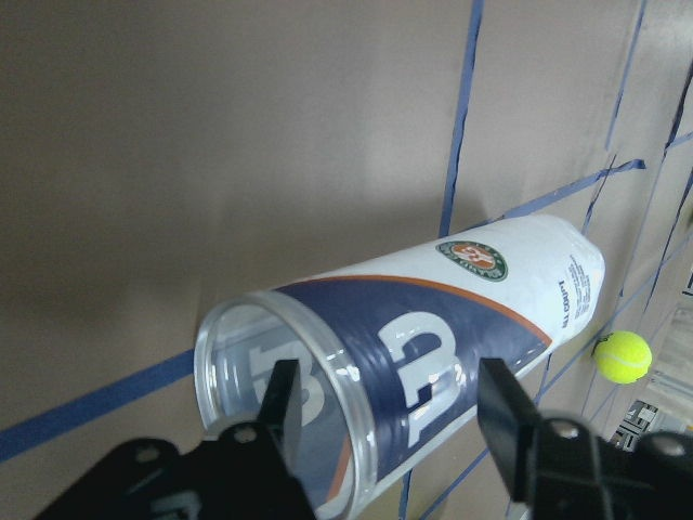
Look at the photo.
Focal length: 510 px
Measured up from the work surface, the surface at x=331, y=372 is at 6.1 cm.
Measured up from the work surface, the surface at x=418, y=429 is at 7.4 cm.
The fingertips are 5.7 cm off the work surface.
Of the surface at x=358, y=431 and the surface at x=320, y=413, the surface at x=320, y=413 is lower.
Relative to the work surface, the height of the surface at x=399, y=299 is 5.2 cm.
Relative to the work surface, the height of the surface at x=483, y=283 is 5.7 cm.
